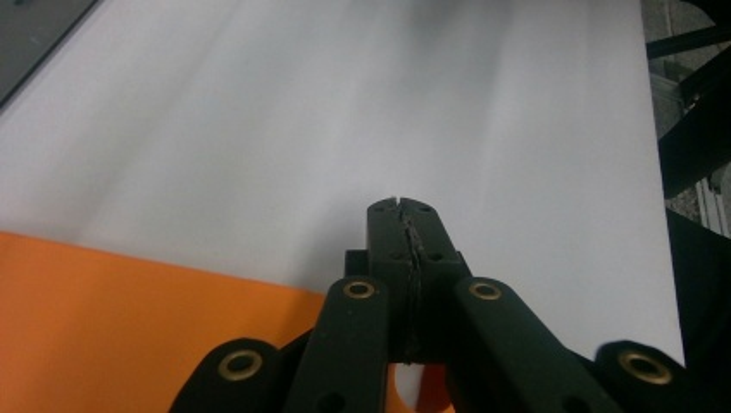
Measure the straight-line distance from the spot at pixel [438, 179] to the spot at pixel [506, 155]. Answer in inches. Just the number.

1.3

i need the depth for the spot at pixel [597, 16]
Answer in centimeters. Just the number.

19.1

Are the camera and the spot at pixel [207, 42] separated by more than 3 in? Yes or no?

Yes

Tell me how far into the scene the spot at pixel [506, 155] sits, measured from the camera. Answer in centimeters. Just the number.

14.5

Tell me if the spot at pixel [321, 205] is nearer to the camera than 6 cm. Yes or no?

No

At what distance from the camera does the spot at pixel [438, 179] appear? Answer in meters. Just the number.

0.134

